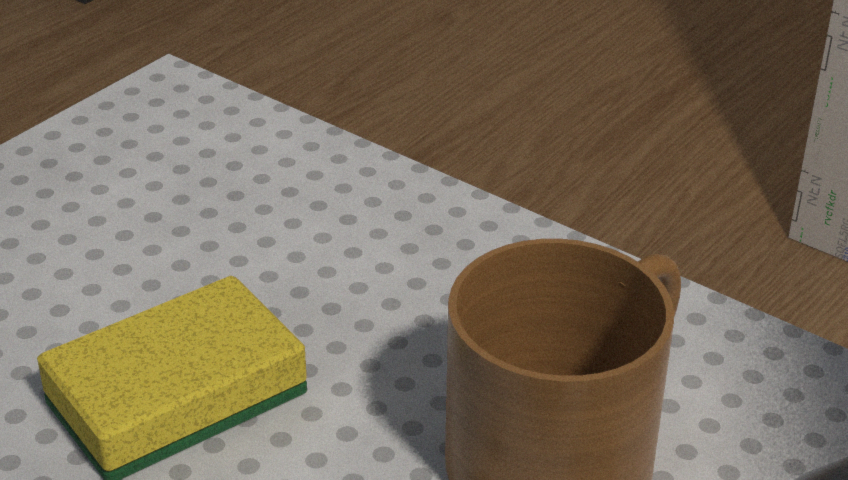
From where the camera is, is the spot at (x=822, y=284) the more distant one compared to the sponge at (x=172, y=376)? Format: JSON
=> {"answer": true}
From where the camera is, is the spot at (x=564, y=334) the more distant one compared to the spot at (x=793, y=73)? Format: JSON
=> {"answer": false}
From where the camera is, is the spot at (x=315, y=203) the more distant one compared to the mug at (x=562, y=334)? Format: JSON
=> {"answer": true}
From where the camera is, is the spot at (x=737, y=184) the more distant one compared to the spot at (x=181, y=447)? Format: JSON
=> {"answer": true}
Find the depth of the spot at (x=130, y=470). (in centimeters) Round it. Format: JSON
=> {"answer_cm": 59}
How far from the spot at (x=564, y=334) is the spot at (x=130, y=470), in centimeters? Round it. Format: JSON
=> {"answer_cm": 18}
